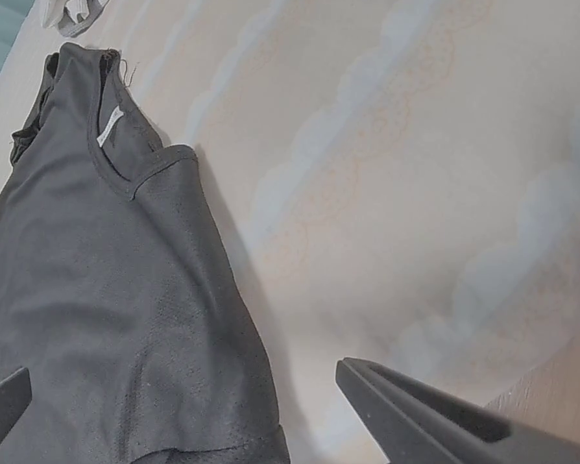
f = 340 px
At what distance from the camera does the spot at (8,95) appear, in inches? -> Approximately 22.6 inches.
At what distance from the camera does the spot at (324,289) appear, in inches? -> Approximately 4.8 inches.
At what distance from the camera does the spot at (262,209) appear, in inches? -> Approximately 5.5 inches.
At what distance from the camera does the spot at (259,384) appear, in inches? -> Approximately 4.9 inches.
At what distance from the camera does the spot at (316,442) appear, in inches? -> Approximately 4.5 inches.
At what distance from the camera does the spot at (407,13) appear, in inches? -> Approximately 4.7 inches.
